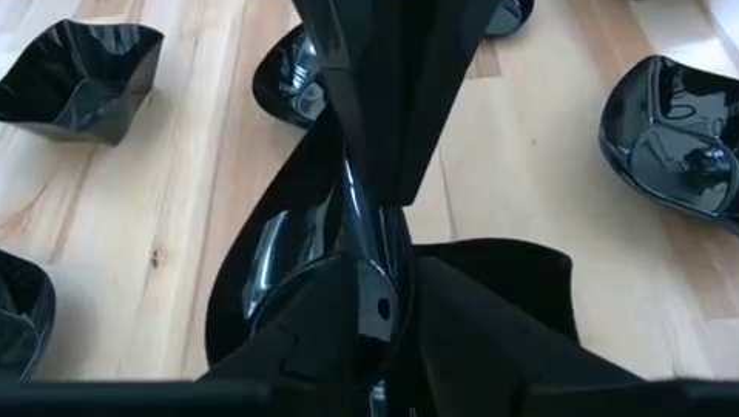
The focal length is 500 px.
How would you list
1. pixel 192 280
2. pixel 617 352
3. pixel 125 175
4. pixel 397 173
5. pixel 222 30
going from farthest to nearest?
pixel 222 30, pixel 125 175, pixel 192 280, pixel 617 352, pixel 397 173

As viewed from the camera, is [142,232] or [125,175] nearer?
[142,232]

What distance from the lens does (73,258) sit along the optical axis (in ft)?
0.81

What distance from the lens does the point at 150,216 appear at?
0.26 metres

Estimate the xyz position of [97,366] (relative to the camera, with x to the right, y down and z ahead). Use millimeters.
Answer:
(-120, 70, 215)

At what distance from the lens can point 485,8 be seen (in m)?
0.10

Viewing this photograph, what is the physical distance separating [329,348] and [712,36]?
1.087 ft

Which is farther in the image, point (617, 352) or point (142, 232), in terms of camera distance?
point (142, 232)

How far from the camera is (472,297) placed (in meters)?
0.09

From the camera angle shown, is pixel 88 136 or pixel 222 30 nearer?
pixel 88 136

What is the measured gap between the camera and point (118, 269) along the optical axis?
242 millimetres

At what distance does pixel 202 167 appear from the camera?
0.901 feet

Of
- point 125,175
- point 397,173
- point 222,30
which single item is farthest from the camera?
point 222,30

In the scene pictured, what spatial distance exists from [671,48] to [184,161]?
289 millimetres

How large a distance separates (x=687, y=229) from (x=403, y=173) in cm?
18.2

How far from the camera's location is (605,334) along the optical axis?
0.21m

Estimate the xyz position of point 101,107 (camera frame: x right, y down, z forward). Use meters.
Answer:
(-0.162, -0.061, 0.290)

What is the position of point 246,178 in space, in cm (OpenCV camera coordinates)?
(-6.7, -1.6, 26.8)

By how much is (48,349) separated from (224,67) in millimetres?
194

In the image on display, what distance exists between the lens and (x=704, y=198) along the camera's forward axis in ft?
0.72

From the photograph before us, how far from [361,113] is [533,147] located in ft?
0.59

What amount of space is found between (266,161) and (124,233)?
0.08m

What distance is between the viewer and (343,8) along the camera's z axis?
10.2cm
